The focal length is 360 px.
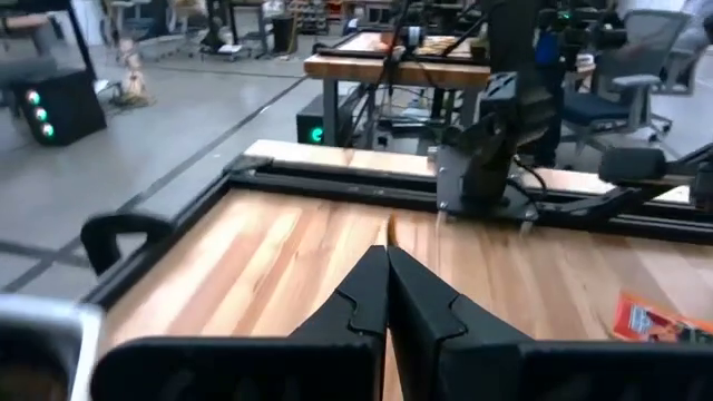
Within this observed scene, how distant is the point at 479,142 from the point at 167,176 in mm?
2417

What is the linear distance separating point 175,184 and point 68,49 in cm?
241.0

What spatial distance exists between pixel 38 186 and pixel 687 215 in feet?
10.013

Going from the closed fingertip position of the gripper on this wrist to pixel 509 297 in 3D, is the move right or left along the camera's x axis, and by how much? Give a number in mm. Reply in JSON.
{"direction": "right", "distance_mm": 142}

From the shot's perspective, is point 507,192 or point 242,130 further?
point 242,130

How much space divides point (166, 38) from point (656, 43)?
212.11 inches

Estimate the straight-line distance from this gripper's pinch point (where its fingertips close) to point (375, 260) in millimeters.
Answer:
17

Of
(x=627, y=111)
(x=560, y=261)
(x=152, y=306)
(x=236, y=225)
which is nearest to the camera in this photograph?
(x=152, y=306)

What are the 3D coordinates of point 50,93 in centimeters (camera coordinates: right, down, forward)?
(-225.1, -80.8, 260.5)

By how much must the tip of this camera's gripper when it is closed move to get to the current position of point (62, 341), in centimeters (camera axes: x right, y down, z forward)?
(-13.4, 3.9, 4.0)

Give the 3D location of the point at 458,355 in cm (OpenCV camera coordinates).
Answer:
(1.5, 2.3, 5.4)

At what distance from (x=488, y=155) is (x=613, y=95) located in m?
2.735

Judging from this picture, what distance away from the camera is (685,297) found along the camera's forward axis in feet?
1.209

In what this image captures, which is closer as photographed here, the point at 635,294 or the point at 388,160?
the point at 635,294

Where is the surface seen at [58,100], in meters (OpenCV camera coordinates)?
(-2.243, -0.768, 2.663)

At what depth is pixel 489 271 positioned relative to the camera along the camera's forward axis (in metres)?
0.398

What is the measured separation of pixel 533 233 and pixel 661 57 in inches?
104.50

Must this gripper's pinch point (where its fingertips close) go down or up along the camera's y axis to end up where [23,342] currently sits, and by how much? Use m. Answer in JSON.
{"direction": "down", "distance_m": 0.039}

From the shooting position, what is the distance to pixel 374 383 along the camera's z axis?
38 millimetres

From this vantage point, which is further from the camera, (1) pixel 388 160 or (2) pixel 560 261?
(1) pixel 388 160

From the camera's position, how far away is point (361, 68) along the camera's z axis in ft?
4.664

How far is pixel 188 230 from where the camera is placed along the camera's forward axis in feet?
1.469

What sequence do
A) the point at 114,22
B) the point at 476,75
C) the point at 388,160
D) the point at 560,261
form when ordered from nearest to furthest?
the point at 560,261, the point at 388,160, the point at 476,75, the point at 114,22

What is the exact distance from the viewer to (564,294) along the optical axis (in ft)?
1.214

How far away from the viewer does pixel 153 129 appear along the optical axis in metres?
3.083

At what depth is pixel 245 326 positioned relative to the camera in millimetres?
328

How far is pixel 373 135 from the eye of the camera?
2335mm
